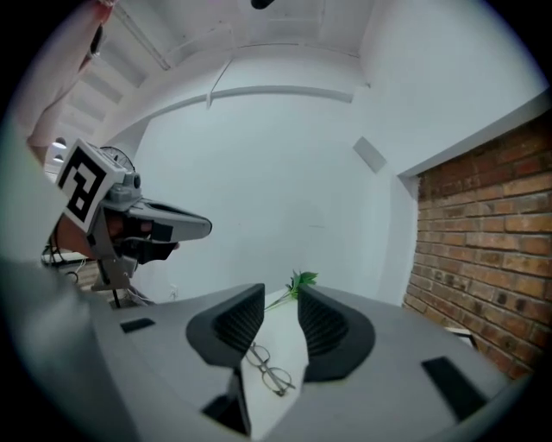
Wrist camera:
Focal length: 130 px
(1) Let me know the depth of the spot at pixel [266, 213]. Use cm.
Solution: 79.9 centimeters
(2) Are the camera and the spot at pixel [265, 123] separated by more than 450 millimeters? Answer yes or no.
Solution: yes
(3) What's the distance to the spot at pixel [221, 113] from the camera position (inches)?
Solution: 34.8 inches
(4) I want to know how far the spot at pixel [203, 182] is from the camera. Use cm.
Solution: 85.3 centimeters
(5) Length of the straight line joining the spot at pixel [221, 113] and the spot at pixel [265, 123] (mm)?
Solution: 445 millimeters
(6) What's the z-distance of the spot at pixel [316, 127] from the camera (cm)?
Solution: 80.6 centimeters
